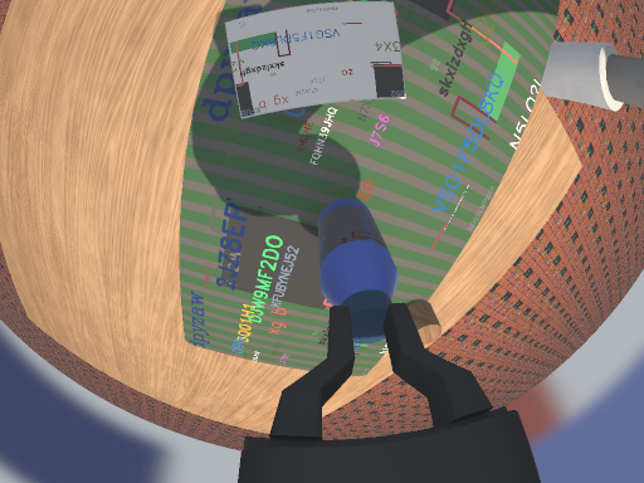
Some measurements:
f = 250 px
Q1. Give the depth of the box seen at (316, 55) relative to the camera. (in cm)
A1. 9.9 centimetres.

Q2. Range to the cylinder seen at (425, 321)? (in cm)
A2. 25.2 centimetres.

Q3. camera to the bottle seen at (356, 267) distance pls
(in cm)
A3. 13.7 centimetres.

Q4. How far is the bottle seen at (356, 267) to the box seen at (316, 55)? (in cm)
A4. 11.2 centimetres.

